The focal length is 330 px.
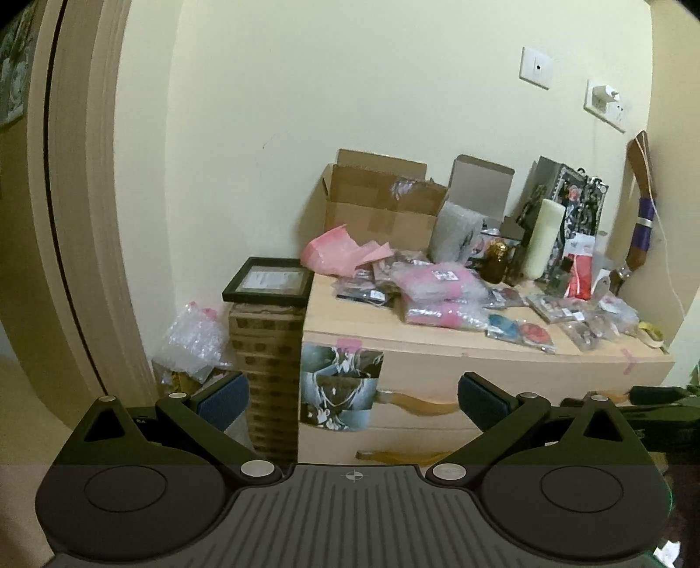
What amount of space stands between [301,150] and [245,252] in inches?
11.10

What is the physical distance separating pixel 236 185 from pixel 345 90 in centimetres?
32.2

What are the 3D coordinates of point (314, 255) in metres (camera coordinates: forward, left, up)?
(0.530, 0.063, 0.074)

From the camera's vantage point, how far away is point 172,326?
779 millimetres

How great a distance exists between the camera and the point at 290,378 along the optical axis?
2.231 ft

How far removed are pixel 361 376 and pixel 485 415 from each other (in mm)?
307

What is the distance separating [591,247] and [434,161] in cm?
42.1

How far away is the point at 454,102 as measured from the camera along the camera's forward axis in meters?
0.584

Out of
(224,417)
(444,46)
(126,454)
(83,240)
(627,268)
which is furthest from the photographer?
(627,268)

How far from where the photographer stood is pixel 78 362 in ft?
1.843

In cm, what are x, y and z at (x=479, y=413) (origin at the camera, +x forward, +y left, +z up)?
(11.3, -4.8, -4.3)

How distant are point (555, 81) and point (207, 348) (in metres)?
1.100

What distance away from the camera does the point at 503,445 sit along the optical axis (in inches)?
2.65

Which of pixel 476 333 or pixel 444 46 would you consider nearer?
pixel 476 333

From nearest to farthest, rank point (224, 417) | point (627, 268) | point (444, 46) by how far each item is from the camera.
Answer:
point (224, 417)
point (444, 46)
point (627, 268)

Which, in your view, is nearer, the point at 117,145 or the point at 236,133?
the point at 117,145

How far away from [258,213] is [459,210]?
44.3cm

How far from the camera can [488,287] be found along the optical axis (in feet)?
1.853

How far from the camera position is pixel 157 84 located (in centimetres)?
49.7

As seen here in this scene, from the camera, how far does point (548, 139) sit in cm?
60.7

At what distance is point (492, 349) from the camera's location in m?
0.425

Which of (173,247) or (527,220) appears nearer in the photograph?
(527,220)

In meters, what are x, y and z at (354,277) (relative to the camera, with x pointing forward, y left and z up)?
(0.508, -0.002, 0.036)
